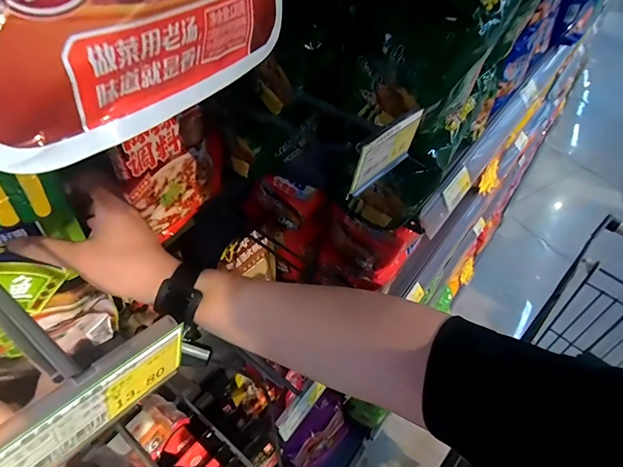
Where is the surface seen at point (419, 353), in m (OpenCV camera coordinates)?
(0.080, 0.089, 0.280)

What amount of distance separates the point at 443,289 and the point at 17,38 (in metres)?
1.197

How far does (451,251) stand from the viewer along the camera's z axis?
117.9cm

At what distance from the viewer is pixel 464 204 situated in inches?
41.21

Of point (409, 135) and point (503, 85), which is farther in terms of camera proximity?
point (503, 85)

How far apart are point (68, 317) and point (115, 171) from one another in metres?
0.172

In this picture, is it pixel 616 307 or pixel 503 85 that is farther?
pixel 616 307

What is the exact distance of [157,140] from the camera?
473mm

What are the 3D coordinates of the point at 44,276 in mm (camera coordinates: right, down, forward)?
(-255, 41, 361)

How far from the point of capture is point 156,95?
0.166m

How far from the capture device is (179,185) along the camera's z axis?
53.8 cm

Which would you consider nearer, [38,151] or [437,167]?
[38,151]

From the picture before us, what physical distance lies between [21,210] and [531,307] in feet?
6.544

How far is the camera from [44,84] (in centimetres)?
12.6

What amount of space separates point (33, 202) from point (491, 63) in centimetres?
56.7

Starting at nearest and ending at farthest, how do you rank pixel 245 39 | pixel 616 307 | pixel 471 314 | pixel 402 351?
1. pixel 245 39
2. pixel 402 351
3. pixel 616 307
4. pixel 471 314

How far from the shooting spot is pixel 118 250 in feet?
1.085

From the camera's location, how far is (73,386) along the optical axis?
14.0 cm

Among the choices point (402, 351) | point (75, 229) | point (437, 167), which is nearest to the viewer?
point (402, 351)

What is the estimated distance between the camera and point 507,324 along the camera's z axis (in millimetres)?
1872

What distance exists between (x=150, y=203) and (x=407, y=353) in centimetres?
38.9

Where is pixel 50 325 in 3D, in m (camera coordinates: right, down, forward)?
(-0.266, 0.094, 0.385)

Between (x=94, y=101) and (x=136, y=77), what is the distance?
21 mm
